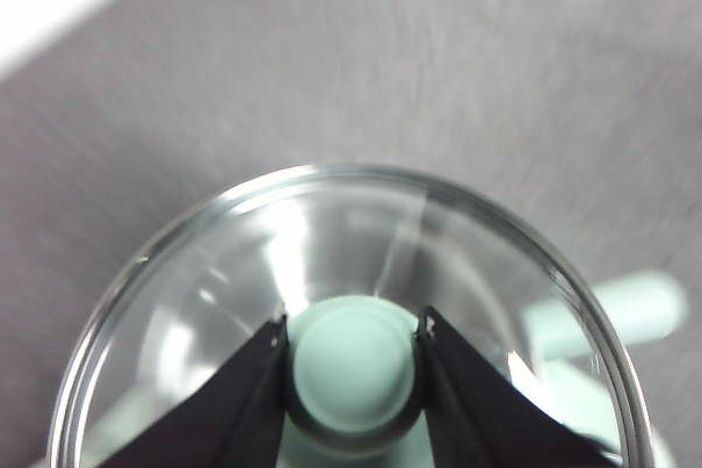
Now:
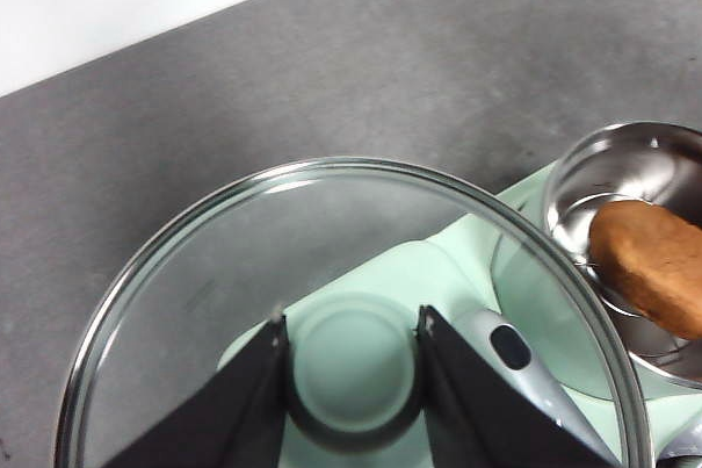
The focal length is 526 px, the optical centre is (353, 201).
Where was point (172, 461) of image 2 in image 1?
on the gripper
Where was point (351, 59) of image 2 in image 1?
[23, 189]
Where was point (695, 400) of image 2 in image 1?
out of view
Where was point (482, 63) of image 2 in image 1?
[192, 141]
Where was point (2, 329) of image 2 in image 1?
out of view
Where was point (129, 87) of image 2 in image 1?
out of view
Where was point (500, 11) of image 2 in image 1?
[205, 71]
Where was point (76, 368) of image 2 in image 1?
moved
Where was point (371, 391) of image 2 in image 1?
moved
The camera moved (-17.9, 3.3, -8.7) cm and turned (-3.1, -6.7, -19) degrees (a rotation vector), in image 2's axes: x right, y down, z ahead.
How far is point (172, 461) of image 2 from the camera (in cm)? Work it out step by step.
In image 1: it moves with the camera, so can't triangulate
Estimated depth ≈ 7.0 cm
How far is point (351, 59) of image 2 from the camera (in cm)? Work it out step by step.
In image 1: (23, 189)
Lens distortion: small
With the camera's turn undone = (23, 189) rotated by (3.1, 6.7, 19) degrees = (125, 71)
Shift in x = 125 - 351 = -226 px
Pixels from centre = 125 - 353 = -228 px
Depth = (focal length · move right - pixels from centre · move ahead) / shift = (526 · (-17.9) - (-228) · (-8.7)) / (-226) = (-9415.4 - 1983.6) / (-226) = -11399 / (-226) = 50.4 cm
